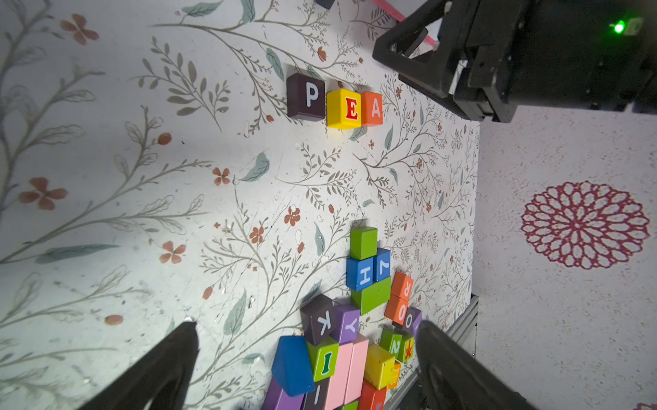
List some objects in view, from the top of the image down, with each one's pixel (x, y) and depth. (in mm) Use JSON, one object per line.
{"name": "yellow block", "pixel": [344, 106], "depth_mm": 210}
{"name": "orange letter block", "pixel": [372, 114], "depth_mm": 229}
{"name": "green block", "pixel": [364, 240], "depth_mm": 251}
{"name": "blue block", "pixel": [382, 262], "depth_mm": 275}
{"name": "blue block", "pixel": [360, 274], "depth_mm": 248}
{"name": "orange letter block", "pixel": [402, 284], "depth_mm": 314}
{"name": "green block", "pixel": [376, 294], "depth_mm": 273}
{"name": "orange letter block", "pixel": [397, 308], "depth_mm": 308}
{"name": "purple letter block", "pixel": [347, 317], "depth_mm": 239}
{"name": "green block", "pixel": [390, 340], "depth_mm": 305}
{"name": "green block", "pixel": [406, 353], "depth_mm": 324}
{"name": "green block", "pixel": [323, 356], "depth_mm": 213}
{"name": "blue block", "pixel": [291, 369], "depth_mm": 194}
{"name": "yellow block", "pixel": [379, 369], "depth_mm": 266}
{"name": "pink block", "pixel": [355, 377], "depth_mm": 252}
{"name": "pink block", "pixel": [336, 388], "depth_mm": 233}

